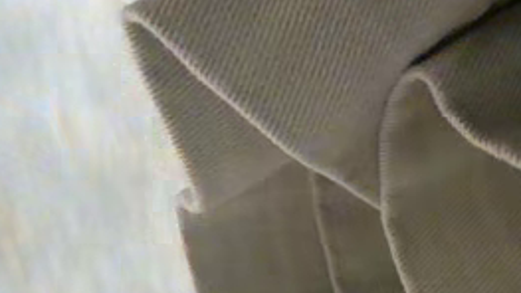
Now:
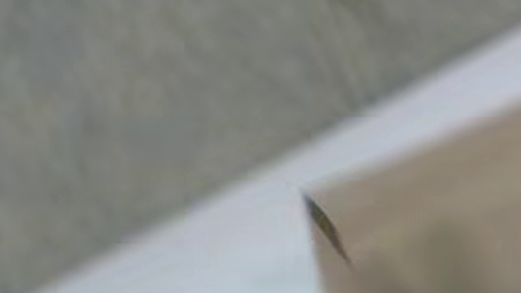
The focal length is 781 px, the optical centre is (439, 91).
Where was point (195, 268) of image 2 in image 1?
out of view
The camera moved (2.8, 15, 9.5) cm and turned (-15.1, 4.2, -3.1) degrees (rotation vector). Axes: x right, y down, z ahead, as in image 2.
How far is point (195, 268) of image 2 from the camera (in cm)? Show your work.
In image 1: out of view, so can't triangulate
Depth ~ 57.0 cm
